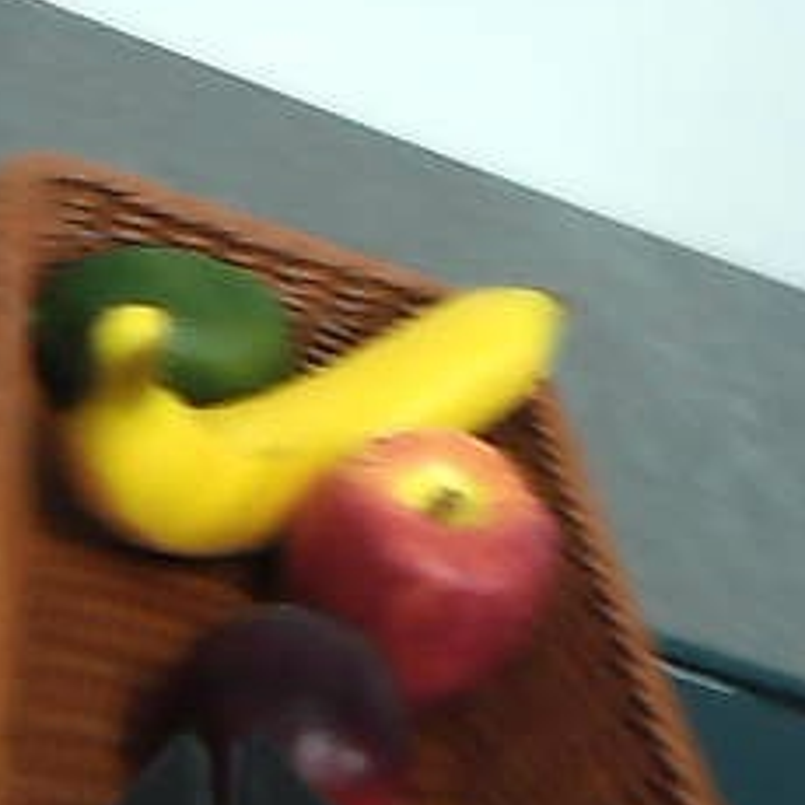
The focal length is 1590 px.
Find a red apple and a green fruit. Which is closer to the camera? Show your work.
Red apple: pixel (425, 540), depth ≈ 39.6 cm
Green fruit: pixel (232, 348), depth ≈ 46.5 cm
Depths: 39.6 < 46.5
Closer to the camera: red apple
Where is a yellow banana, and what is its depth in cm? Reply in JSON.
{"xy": [190, 484], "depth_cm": 40.8}
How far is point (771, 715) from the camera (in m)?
0.53
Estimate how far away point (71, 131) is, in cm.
65.5
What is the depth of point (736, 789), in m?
0.49
